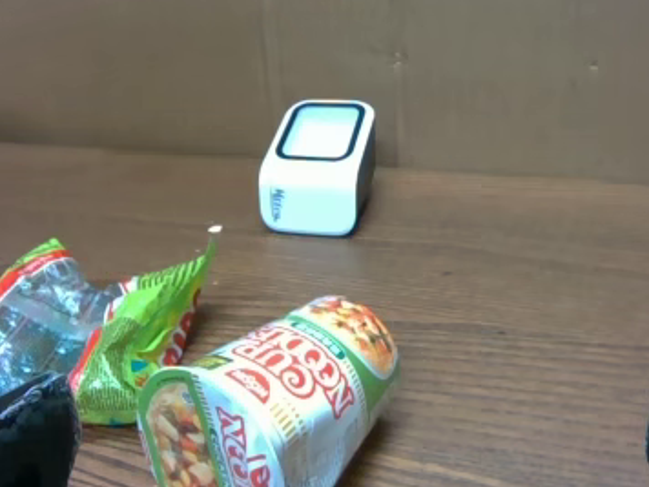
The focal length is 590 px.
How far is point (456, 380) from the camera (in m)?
0.36
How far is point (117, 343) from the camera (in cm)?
34.3
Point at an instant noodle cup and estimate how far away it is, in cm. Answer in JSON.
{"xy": [257, 418], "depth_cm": 23.1}
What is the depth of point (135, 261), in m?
0.51
